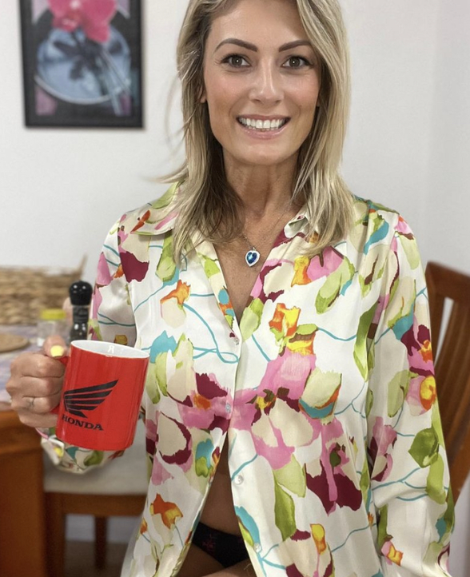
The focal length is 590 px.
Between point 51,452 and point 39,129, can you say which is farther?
point 39,129

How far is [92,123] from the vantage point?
6.11ft

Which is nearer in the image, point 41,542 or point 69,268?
point 41,542

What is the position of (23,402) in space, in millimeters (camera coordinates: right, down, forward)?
(-291, 157, 812)

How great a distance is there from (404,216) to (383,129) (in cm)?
27

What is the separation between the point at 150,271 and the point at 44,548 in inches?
29.7

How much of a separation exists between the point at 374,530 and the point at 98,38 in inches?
62.8

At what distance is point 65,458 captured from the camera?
1.06m

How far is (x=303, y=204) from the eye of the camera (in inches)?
38.2

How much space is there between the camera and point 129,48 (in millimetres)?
1808

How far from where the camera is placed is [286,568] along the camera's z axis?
84 centimetres

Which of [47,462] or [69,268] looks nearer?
[47,462]

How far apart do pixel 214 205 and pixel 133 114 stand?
973 millimetres

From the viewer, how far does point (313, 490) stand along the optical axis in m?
0.84

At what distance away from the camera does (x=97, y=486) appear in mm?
1361

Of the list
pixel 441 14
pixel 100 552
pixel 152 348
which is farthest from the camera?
pixel 100 552

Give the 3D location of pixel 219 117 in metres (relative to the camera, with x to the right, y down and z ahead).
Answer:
(-0.02, -0.26, 0.91)

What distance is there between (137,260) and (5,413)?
447 millimetres

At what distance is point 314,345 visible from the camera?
2.72 feet

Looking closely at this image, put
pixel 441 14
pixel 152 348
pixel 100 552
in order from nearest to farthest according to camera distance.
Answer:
pixel 152 348 → pixel 441 14 → pixel 100 552

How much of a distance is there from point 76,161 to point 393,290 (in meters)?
1.35

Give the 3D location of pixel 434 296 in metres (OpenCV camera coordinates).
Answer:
(0.47, 0.02, 1.39)

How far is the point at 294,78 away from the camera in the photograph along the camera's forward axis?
0.88 m
